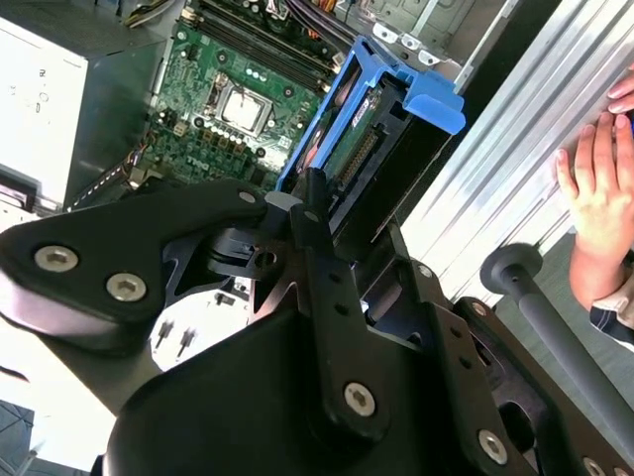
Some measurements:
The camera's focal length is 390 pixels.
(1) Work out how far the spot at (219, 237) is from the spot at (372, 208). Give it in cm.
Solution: 5.5 cm
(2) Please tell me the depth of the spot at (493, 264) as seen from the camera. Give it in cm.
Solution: 52.5 cm
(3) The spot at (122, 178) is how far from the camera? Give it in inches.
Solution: 17.1 in
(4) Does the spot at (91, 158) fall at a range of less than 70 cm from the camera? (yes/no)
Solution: yes
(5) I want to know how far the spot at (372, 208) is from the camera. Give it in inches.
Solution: 5.3 in
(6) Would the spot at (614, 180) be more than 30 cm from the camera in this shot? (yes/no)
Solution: yes
